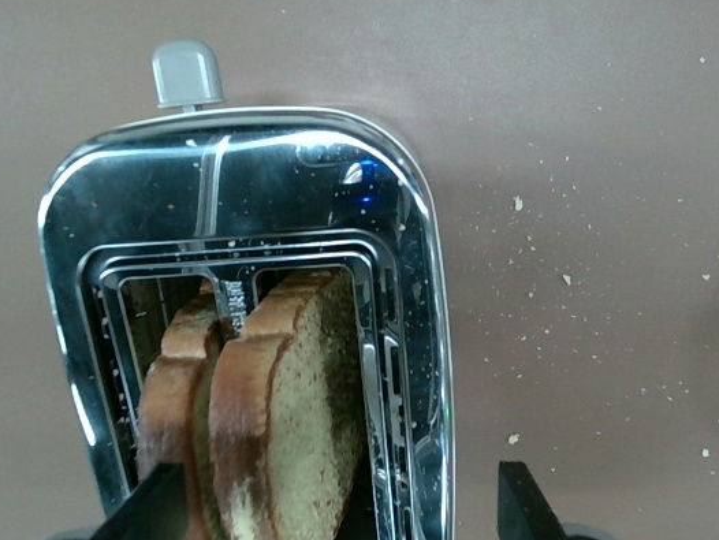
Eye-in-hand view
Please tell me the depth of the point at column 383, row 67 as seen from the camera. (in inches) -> about 13.3 in
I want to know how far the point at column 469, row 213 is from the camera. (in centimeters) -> about 36.2 cm
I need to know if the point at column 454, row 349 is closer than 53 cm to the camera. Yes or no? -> yes
